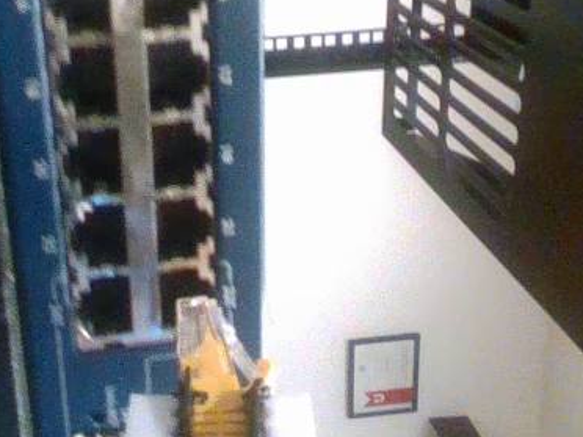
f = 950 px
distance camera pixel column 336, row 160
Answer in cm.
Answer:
Roughly 268 centimeters from the viewpoint.
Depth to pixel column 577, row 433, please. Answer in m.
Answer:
Close to 3.02 meters.
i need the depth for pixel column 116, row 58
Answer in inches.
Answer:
I'd say 6 inches.
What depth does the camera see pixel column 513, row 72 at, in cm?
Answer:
Around 42 centimeters.
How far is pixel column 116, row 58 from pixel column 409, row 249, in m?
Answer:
I get 2.69 meters.
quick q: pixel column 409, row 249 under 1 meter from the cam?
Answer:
No.
